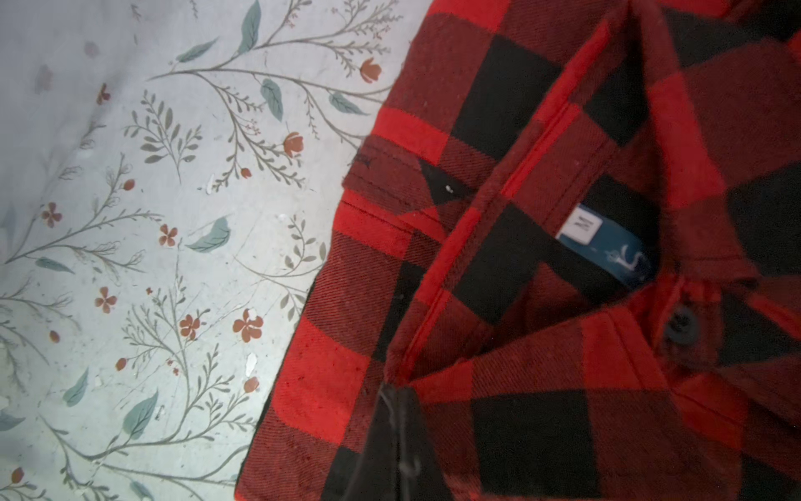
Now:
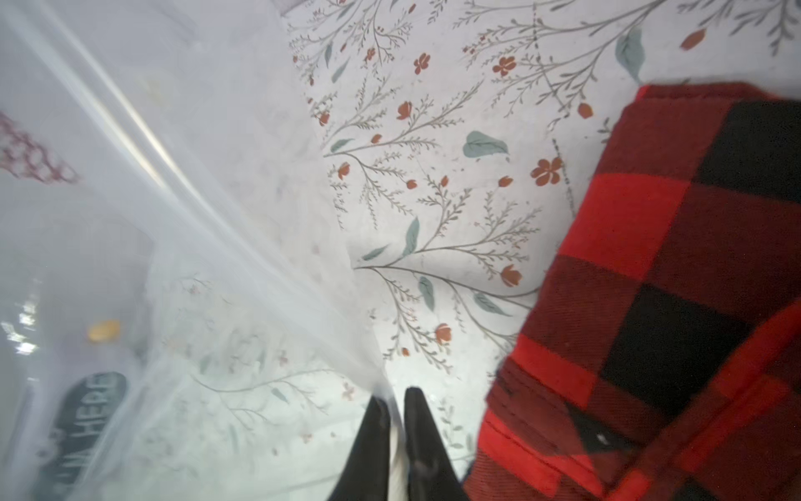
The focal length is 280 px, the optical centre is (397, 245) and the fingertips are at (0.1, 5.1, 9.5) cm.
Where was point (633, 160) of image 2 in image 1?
out of view
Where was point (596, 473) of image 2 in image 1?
[441, 221]
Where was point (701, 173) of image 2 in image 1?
out of view
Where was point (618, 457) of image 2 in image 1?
[460, 203]
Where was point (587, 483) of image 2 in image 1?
[432, 232]
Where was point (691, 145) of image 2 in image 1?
out of view
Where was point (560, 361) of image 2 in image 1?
[418, 122]
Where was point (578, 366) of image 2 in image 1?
[433, 127]
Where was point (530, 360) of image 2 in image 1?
[389, 127]
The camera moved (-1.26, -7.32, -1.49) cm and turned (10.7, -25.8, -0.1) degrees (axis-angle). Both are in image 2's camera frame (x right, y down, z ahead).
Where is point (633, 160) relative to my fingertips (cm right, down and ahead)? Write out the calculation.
In image 1: out of view, so can't triangulate
Depth by eye ≈ 12.5 cm
Right of the camera ≈ 10.6 cm
Down from the camera ≈ -3.5 cm
Offset = (right, down, depth) - fingertips = (10.6, -3.5, 12.5) - (0.1, 5.1, 9.5) = (10.5, -8.6, 3.0) cm
Between the fingers? no
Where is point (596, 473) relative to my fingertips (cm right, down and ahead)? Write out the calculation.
In image 1: (441, 221)
Lens distortion: small
Without the rotation = (441, 221) rotated by (-10.7, 25.8, 0.1) degrees = (592, 275)
Parallax in y = 275 - 473 = -198 px
Pixels from centre = 275 - 245 = 30 px
Depth = (focal length × move down - pixels from centre × move ahead) / parallax = (280 × (-7.32) - 30 × (-1.49)) / (-198) = (-2049.6 - (-44.7)) / (-198) = -2004.9 / (-198) = 10.1 cm
Right of the camera ≈ 7.2 cm
Down from the camera ≈ 7.7 cm
Offset = (right, down, depth) - fingertips = (7.2, 7.7, 10.1) - (0.1, 5.1, 9.5) = (7.1, 2.6, 0.6) cm
Between the fingers? no
